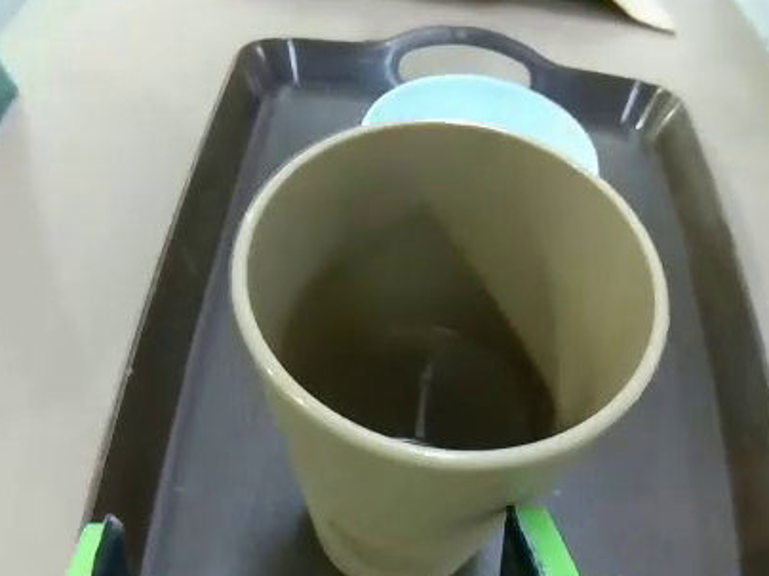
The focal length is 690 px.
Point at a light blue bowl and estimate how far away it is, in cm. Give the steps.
Position in the image: (501, 105)
Opposite edges: (390, 92), (587, 135)
Size in the image = √((587 - 390)² + (135 - 92)²) = 202 px
True size ≈ 10.1 cm
Distance = focal length × true size / size in the image = 690 × 10.1 / 202 = 34.5 cm
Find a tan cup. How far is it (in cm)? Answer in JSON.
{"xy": [450, 297], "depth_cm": 20.1}
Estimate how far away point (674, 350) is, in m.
0.321
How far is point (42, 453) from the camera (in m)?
0.274
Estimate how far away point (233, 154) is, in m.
0.371
